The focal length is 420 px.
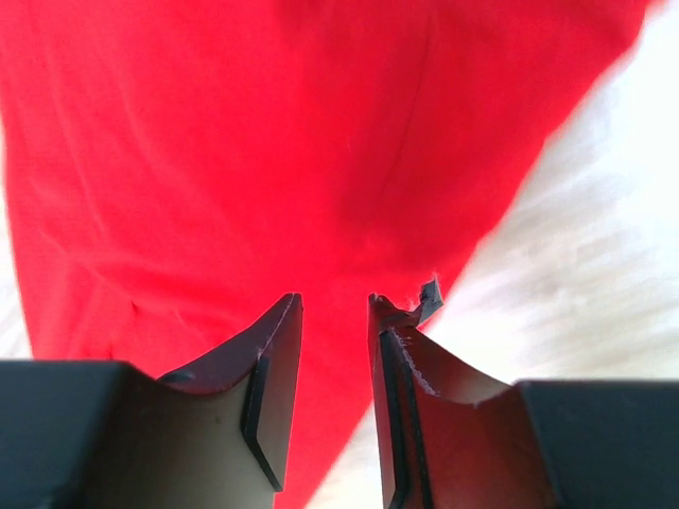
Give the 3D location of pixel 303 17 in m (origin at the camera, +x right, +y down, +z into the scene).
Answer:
(-0.014, -0.090, 0.157)

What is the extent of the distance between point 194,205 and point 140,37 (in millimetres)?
78

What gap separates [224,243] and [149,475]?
17.8 cm

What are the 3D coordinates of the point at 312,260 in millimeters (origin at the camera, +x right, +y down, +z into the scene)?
(-14, 3, 197)

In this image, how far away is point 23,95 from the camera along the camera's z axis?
226 millimetres

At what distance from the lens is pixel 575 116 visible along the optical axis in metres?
0.14

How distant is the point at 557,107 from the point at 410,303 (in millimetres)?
97

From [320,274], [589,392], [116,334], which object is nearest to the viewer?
[589,392]

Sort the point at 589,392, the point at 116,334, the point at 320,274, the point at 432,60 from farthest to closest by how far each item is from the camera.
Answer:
1. the point at 116,334
2. the point at 320,274
3. the point at 432,60
4. the point at 589,392

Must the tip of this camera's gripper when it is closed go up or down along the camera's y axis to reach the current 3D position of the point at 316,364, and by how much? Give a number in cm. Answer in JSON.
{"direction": "down", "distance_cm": 4.1}

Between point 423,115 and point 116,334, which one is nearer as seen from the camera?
point 423,115

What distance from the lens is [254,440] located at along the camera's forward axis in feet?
0.22

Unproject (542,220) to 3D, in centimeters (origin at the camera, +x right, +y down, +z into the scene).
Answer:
(7.6, -1.3, 15.5)

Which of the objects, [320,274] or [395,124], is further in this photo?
[320,274]

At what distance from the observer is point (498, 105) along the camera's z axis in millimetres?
146

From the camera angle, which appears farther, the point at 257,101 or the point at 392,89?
the point at 257,101

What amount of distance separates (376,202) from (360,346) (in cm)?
7.5

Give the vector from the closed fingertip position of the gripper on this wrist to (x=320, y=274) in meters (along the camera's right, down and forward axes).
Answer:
(-0.007, -0.008, 0.050)

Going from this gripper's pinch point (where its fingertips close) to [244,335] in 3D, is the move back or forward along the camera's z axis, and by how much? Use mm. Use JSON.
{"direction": "back", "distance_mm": 47}

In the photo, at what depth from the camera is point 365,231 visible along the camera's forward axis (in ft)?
0.60

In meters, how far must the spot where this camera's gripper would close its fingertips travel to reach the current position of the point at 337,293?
0.05

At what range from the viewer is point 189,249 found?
22.0 cm

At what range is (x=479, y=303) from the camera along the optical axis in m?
0.18

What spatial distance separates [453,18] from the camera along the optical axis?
14.0 centimetres

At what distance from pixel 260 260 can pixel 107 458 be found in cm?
17.6

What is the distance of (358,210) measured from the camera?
180mm

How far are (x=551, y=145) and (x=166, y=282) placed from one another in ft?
0.66
